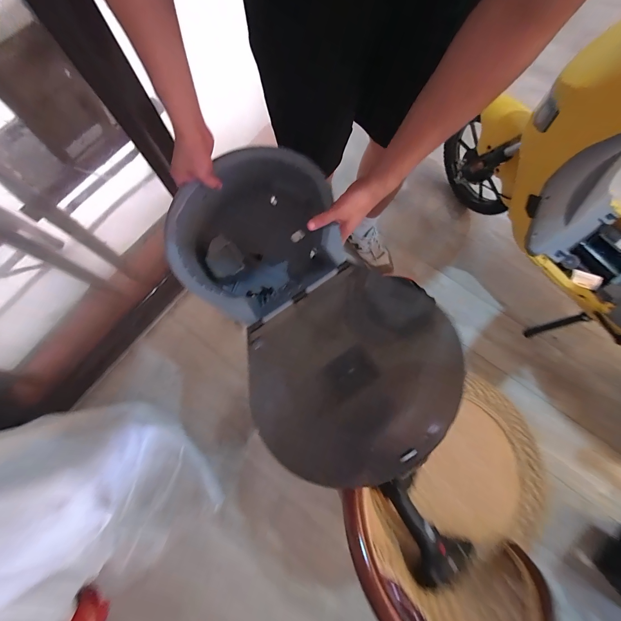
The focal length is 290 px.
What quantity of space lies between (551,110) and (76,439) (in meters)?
1.206

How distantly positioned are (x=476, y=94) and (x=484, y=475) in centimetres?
73.2

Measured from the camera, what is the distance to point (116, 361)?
41.69 inches

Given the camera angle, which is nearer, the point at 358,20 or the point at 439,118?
the point at 439,118

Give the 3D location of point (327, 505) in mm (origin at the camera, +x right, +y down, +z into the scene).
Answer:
(54, 628, 919)

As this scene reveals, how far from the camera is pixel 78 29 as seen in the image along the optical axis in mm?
474

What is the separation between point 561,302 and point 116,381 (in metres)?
1.612

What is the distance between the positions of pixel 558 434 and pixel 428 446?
94.6 centimetres

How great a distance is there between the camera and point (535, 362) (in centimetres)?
111.6

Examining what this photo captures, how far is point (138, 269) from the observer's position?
1.160m

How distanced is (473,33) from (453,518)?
83.7 cm

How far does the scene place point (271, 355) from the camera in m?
0.464

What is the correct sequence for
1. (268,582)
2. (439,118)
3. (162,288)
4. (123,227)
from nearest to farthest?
1. (439,118)
2. (268,582)
3. (162,288)
4. (123,227)

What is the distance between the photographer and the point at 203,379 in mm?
1012

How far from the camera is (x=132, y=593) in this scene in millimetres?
841

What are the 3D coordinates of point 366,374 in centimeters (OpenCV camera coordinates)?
(8.8, 10.0, 44.9)

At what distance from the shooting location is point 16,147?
0.863 metres

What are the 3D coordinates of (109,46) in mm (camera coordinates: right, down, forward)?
(-358, -469, 508)

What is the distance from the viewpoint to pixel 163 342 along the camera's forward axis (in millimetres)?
1058

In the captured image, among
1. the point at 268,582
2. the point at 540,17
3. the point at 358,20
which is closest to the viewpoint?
the point at 540,17

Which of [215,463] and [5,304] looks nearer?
[215,463]

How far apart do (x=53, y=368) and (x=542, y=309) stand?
6.163 feet

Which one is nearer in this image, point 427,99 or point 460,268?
point 427,99
